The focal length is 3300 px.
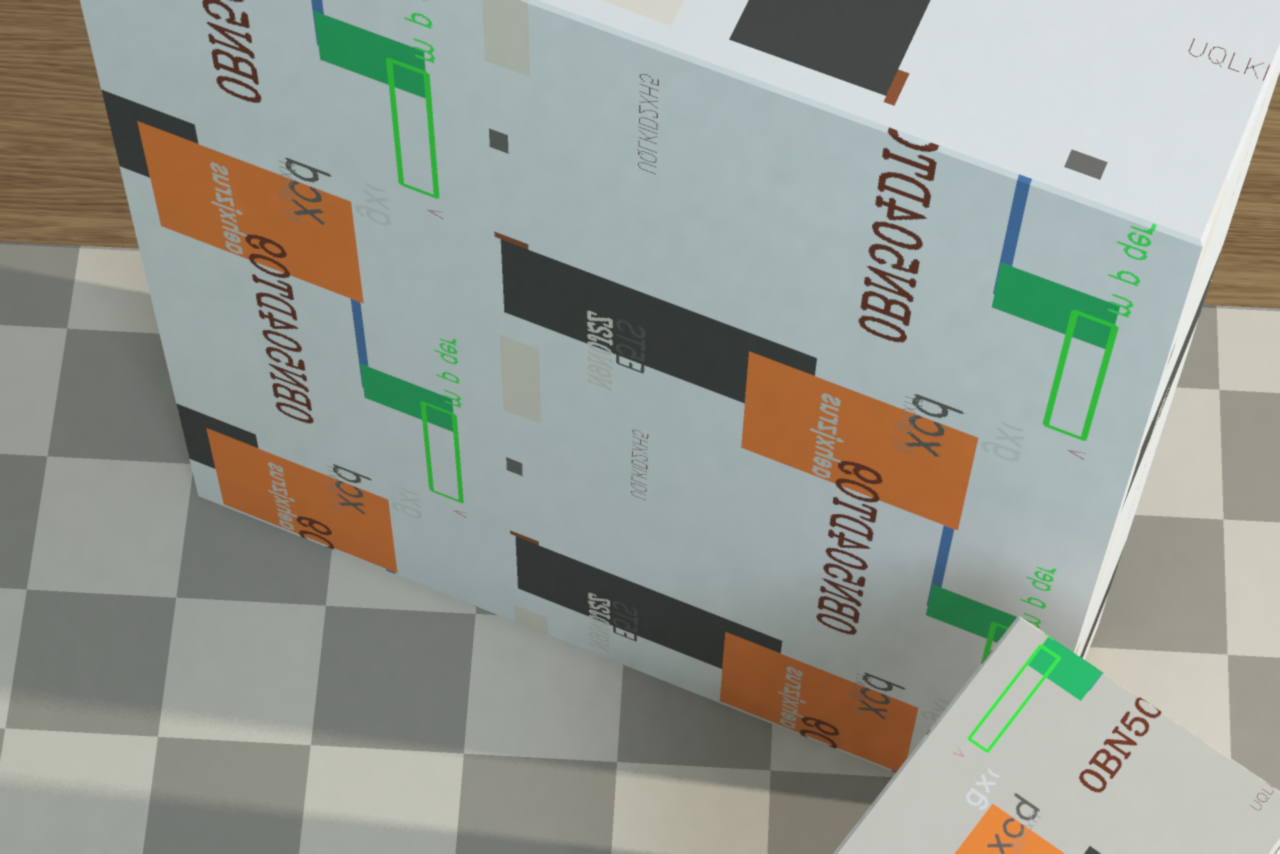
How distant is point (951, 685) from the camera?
760mm

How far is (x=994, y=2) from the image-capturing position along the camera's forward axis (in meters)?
0.590

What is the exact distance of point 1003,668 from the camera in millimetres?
656

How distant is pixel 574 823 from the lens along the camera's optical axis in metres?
0.811

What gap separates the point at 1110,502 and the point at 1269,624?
0.643 feet

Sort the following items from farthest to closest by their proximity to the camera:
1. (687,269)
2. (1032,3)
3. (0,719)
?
1. (0,719)
2. (687,269)
3. (1032,3)

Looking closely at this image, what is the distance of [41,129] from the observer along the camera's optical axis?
5.776ft

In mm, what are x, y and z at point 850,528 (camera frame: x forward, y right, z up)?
(713, 45, -22)

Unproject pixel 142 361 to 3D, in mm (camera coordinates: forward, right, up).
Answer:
(869, -131, 17)

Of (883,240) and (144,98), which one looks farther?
(144,98)

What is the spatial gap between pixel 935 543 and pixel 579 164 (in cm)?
12.9

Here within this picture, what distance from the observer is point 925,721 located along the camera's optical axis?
2.570 feet

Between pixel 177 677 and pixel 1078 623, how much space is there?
243mm

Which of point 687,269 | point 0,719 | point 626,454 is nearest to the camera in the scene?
point 687,269

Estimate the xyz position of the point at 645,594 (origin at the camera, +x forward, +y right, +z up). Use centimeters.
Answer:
(78.7, 0.1, -4.0)

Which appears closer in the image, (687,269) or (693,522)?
(687,269)

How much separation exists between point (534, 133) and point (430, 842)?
24.2cm

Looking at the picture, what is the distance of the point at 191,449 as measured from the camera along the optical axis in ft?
2.710

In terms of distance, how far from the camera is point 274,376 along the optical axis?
76.9cm

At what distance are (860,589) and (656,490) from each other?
51mm

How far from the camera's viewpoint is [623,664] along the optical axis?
0.830m

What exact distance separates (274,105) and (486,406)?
0.344 ft

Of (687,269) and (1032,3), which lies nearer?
(1032,3)
